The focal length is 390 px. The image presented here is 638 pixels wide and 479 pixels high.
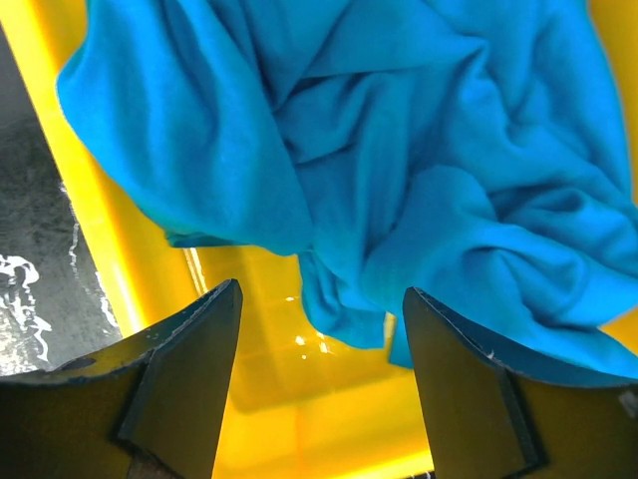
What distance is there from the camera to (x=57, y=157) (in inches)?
5.35

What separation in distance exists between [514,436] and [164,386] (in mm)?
66

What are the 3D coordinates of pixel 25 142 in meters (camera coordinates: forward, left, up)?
(0.192, 0.148, 0.050)

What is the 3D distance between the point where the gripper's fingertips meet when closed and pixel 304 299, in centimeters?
5.6

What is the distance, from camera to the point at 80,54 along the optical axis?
0.424 feet

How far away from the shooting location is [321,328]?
20.5 cm

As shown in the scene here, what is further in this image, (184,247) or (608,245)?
(184,247)

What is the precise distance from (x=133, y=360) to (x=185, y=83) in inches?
3.88

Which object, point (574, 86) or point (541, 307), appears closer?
point (541, 307)

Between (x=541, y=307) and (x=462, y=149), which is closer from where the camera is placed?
(x=541, y=307)

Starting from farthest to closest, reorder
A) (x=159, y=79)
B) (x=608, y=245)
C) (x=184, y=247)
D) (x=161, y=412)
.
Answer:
(x=184, y=247) > (x=608, y=245) > (x=159, y=79) > (x=161, y=412)

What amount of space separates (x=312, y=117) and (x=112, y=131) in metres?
0.08

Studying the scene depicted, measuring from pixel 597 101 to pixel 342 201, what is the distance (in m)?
0.12

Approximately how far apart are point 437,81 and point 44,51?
152 millimetres

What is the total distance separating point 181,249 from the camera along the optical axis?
205mm

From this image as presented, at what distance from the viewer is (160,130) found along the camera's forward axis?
13.3 centimetres

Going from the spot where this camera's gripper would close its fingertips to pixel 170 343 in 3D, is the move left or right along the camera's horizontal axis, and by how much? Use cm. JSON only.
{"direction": "left", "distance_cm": 3.3}

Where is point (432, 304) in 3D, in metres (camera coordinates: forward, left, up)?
(0.117, -0.033, -0.018)

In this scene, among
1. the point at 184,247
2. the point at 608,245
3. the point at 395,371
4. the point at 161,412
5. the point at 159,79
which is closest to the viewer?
the point at 161,412

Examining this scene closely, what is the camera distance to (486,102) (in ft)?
0.55

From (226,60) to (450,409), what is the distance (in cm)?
12.3

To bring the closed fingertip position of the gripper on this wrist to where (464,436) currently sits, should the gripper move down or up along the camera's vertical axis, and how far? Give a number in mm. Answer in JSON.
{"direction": "down", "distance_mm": 23}

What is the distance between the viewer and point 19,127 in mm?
190

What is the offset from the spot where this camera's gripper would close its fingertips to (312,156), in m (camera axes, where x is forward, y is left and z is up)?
(0.029, 0.003, 0.059)

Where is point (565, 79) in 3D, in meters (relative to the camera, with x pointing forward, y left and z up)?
(0.168, -0.105, 0.071)

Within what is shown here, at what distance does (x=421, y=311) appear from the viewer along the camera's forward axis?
4.78 inches

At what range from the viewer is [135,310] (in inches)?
5.92
